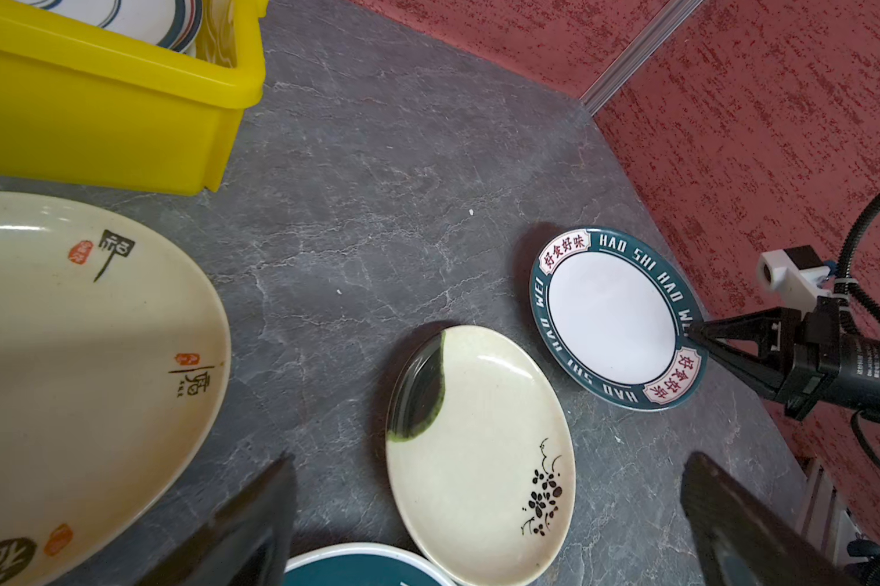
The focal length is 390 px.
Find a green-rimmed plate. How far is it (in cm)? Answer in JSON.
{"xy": [612, 303], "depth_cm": 40.8}
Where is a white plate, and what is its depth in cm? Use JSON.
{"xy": [78, 310], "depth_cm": 18.1}
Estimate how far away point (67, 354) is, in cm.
17.2
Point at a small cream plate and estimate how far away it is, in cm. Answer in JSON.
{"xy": [480, 462], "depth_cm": 26.6}
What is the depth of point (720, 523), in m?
0.080
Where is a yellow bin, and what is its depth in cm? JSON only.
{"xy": [62, 102], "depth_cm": 16.6}
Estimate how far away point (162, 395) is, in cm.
18.2
